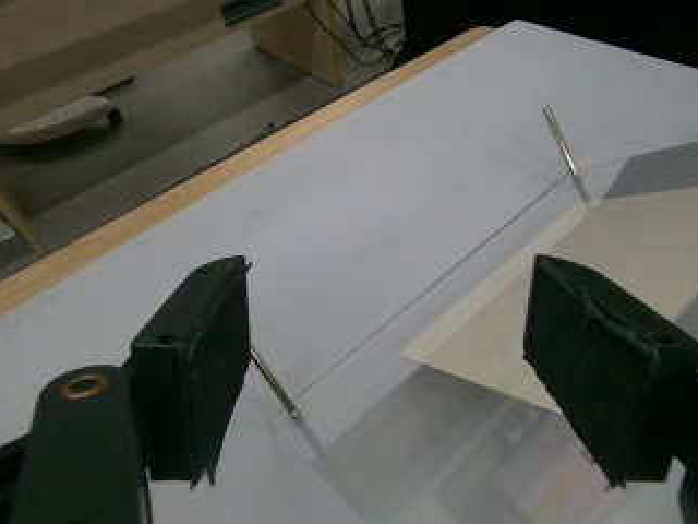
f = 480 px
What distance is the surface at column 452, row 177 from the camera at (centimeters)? 43 centimeters
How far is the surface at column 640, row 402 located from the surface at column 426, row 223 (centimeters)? 34 centimeters
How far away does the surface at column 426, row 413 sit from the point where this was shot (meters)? 0.29 meters
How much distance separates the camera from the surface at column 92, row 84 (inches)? 49 inches
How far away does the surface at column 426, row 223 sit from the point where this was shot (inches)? 16 inches
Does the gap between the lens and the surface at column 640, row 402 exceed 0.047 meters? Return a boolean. true
